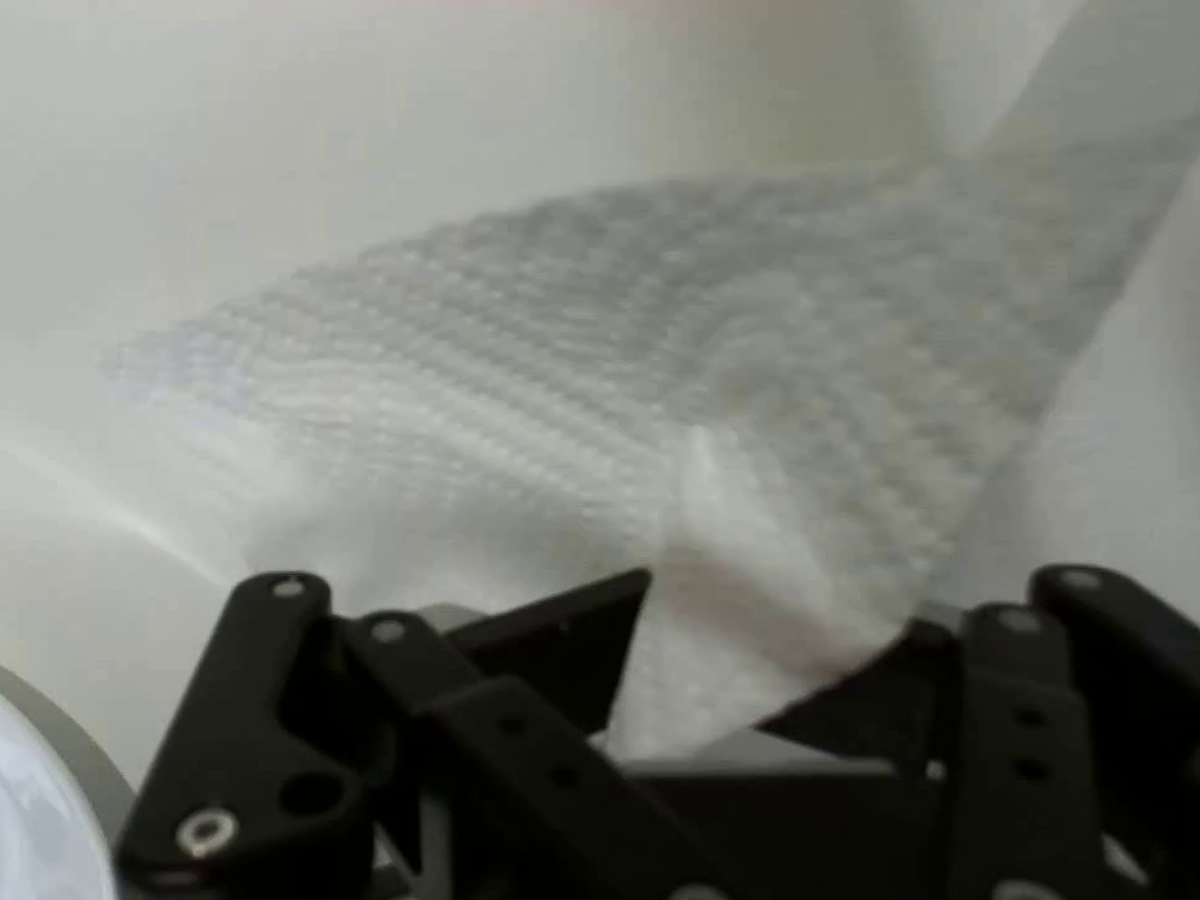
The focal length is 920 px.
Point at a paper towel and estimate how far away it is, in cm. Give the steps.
Position in the image: (694, 338)
Opposite edges: (665, 183), (834, 677)
Size in the image = √((834 - 665)² + (677 - 183)²) = 522 px
True size ≈ 9.2 cm
Depth = focal length × true size / size in the image = 920 × 9.2 / 522 = 16.2 cm
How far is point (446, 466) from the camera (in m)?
0.188
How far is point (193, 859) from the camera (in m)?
0.083
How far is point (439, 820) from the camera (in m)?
0.102
